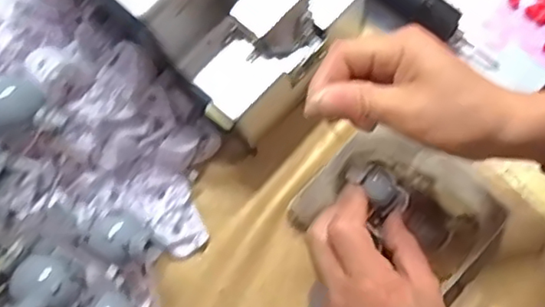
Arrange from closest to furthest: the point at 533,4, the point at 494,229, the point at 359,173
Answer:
the point at 359,173 < the point at 494,229 < the point at 533,4

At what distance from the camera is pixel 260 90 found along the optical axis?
0.391 meters

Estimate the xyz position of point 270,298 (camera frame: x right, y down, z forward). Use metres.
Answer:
(0.000, 0.100, 0.432)

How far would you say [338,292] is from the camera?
327mm

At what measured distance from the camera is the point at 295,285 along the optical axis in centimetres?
43.1

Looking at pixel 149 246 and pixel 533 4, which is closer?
pixel 149 246

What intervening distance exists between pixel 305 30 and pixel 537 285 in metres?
0.238

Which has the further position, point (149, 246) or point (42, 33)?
point (42, 33)

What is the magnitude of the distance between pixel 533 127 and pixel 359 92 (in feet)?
0.305

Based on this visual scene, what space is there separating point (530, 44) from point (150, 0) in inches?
11.46

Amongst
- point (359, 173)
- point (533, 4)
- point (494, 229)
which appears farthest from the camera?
point (533, 4)

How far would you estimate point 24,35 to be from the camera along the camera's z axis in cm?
42.7

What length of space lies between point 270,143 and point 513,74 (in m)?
0.194

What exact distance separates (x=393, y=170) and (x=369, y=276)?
108mm

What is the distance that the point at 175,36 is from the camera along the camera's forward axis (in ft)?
1.283

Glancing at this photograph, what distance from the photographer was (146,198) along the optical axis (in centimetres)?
43.9

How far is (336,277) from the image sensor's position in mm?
331

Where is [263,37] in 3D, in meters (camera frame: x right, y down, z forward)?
(-0.005, -0.073, 0.386)

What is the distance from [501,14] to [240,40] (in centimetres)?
21.8

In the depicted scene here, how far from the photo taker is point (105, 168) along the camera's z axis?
1.447 feet

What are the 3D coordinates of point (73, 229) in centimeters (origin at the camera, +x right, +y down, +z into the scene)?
(-12.6, 4.8, 41.1)

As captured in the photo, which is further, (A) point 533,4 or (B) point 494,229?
(A) point 533,4

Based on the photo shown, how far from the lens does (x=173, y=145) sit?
0.426m
